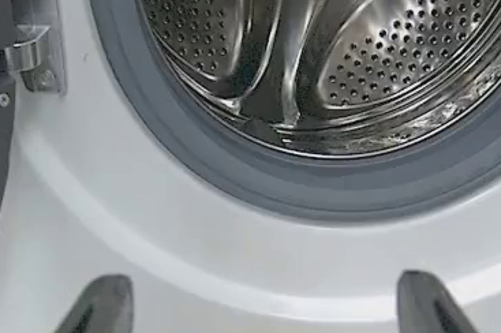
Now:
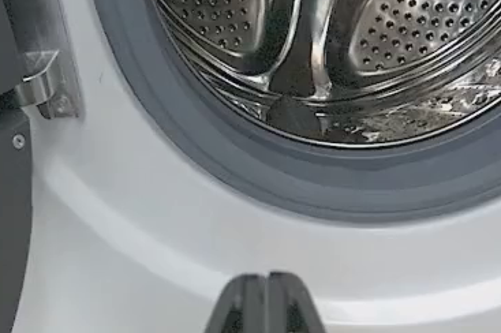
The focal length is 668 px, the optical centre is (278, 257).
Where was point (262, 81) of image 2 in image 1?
[234, 105]
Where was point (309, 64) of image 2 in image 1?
[279, 93]
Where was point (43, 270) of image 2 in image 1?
[8, 240]
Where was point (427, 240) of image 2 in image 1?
[376, 243]
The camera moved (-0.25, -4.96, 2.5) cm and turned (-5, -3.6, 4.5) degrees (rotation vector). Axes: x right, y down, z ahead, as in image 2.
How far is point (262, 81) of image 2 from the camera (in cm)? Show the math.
Match in image 1: (234, 105)
Lens distortion: small
With the camera's turn undone = (234, 105) rotated by (5, 3.6, -4.5) degrees = (261, 45)
Parallax in y = 45 - 81 = -36 px
Pixels from centre = 45 - 257 = -212 px
Depth = (focal length * move down - pixels from centre * move ahead) / parallax = (668 * (-4.96) - (-212) * 2.5) / (-36) = (-3313.28 - (-530)) / (-36) = -2783.28 / (-36) = 77.3 cm
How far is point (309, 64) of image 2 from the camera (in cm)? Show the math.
Match in image 1: (279, 93)
Lens distortion: small
With the camera's turn undone = (279, 93) rotated by (5, 3.6, -4.5) degrees = (306, 28)
Parallax in y = 28 - 64 = -36 px
Pixels from centre = 28 - 257 = -229 px
Depth = (focal length * move down - pixels from centre * move ahead) / parallax = (668 * (-4.96) - (-229) * 2.5) / (-36) = (-3313.28 - (-572.5)) / (-36) = -2740.78 / (-36) = 76.1 cm
